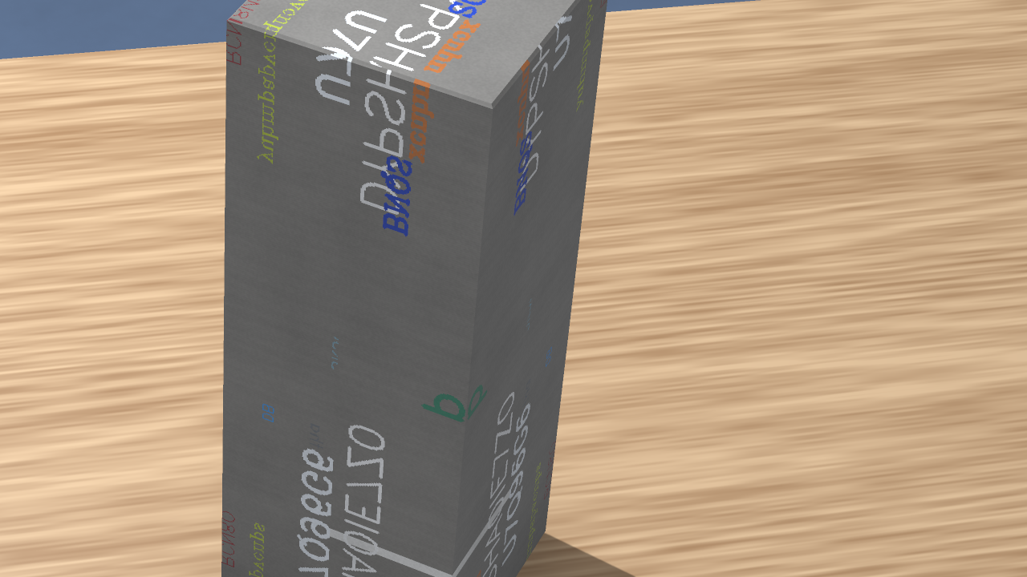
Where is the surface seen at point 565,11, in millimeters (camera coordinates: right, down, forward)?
(13, -68, 677)

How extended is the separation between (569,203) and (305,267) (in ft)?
0.252

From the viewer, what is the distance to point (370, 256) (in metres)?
0.690

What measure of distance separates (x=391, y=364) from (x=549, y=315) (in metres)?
0.061

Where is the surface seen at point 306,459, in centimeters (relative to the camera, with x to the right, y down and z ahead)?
(-5.6, 4.6, 74.5)

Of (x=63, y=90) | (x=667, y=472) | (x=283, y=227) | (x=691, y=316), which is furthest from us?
(x=63, y=90)

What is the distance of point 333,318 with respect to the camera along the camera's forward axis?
0.709m

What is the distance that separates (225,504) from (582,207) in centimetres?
13.0

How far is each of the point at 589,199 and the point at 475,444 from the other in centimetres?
24.3

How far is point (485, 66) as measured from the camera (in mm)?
657

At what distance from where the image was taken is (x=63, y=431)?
2.780 feet

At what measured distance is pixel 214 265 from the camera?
912 mm

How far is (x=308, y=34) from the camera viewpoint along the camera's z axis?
2.169 ft

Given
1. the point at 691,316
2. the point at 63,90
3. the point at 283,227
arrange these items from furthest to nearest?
1. the point at 63,90
2. the point at 691,316
3. the point at 283,227

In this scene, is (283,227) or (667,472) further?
(667,472)

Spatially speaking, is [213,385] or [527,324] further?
[213,385]

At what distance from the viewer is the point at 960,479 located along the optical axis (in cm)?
86.1

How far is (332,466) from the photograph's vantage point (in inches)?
29.20

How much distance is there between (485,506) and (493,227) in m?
0.109

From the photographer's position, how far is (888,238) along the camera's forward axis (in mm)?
950

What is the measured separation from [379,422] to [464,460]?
0.97 inches

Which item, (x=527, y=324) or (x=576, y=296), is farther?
(x=576, y=296)

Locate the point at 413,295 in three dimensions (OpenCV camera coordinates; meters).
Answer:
(-0.025, 0.002, 0.692)
